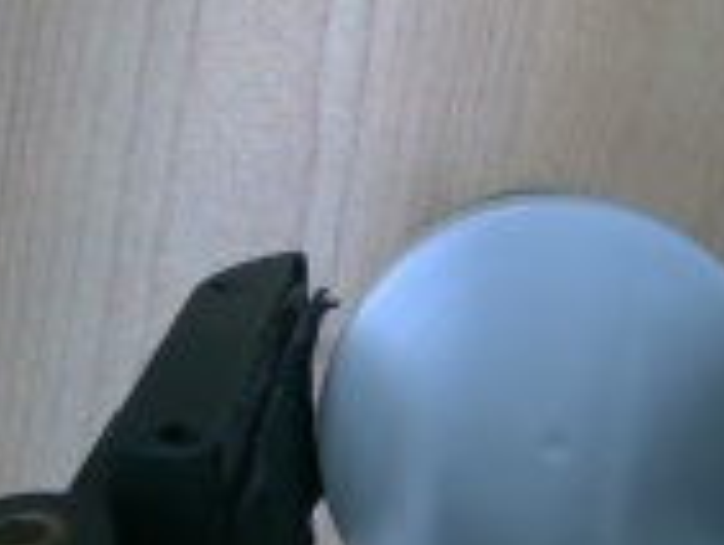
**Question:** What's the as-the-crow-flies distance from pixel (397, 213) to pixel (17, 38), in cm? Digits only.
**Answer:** 5.5

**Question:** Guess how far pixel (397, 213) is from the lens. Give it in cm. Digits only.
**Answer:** 14.6

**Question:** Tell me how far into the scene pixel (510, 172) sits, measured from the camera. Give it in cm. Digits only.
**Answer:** 14.4

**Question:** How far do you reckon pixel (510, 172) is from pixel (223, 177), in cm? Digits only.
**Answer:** 3.8

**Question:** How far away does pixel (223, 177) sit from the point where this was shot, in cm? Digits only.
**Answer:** 14.8

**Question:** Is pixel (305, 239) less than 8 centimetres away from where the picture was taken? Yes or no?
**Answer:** no

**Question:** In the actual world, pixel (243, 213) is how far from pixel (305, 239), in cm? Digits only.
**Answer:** 0.9

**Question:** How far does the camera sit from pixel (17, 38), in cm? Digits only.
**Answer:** 15.0

